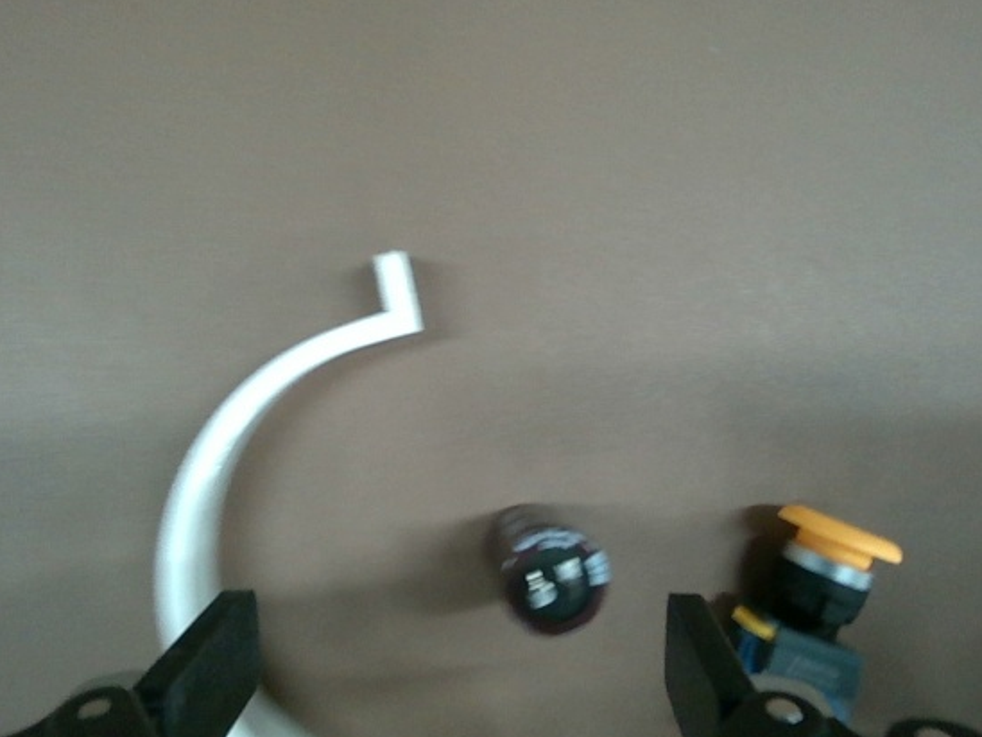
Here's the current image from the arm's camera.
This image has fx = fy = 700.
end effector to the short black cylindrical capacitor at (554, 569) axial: 2.5 centimeters.
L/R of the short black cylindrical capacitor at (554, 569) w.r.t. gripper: Right.
